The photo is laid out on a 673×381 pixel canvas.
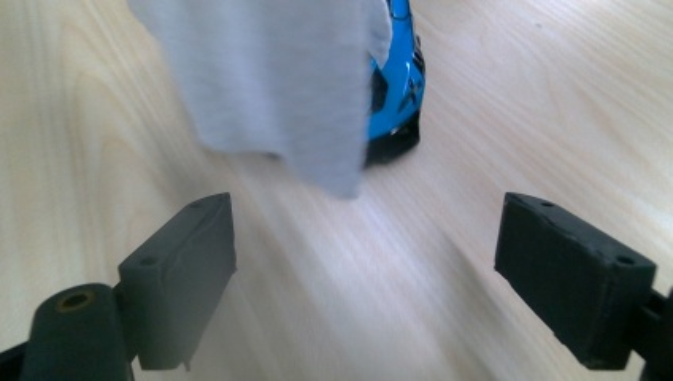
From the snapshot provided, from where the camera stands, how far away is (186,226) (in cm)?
7.2

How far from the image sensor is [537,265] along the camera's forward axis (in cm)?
7.5

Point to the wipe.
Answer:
(270, 78)

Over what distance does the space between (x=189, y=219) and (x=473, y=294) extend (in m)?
0.089

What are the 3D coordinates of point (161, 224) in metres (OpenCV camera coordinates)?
(-0.061, 0.012, 0.119)

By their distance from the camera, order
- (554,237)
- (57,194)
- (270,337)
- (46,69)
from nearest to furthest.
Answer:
(554,237) < (270,337) < (57,194) < (46,69)

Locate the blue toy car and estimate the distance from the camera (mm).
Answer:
(400, 64), 128 mm

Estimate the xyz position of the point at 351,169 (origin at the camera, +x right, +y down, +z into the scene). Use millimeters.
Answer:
(6, -8, 127)

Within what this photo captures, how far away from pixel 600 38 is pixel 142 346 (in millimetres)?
233

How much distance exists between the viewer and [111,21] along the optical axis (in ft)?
0.565

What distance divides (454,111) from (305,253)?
89 millimetres

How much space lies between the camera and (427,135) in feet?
0.467

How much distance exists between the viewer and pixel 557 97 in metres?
0.155

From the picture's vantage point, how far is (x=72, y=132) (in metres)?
0.138

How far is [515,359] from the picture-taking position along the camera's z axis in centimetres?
10.2

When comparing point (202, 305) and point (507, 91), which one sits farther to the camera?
point (507, 91)

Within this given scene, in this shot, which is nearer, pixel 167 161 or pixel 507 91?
pixel 167 161

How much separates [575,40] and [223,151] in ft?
0.600

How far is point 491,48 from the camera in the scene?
171 millimetres
